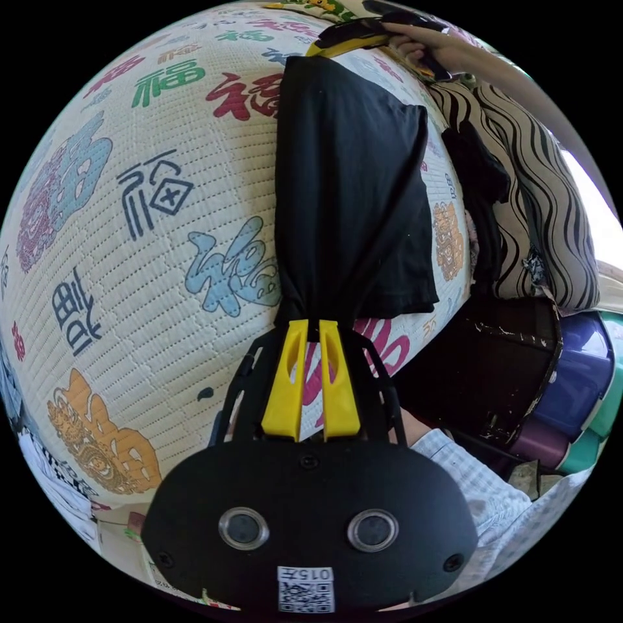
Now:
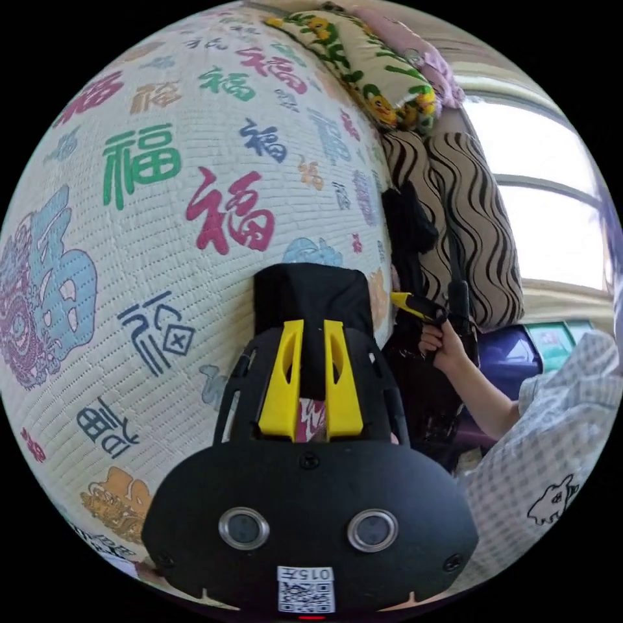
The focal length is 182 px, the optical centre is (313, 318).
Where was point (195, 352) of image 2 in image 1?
[188, 212]
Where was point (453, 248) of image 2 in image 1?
[528, 206]
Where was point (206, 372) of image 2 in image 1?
[197, 242]
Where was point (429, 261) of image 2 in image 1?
[504, 219]
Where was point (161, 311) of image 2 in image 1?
[161, 166]
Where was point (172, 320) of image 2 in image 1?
[169, 174]
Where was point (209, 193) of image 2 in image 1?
[232, 84]
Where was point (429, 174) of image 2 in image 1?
[487, 123]
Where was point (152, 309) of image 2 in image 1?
[152, 165]
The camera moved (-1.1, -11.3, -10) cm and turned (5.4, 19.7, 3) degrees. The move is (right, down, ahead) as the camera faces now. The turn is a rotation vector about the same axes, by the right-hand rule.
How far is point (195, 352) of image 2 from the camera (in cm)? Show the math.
Match in image 1: (188, 212)
Lens distortion: too large to triangulate
Depth ≈ 18.1 cm
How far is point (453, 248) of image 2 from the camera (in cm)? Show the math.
Match in image 1: (528, 206)
Lens distortion: too large to triangulate
Depth ≈ 78.7 cm
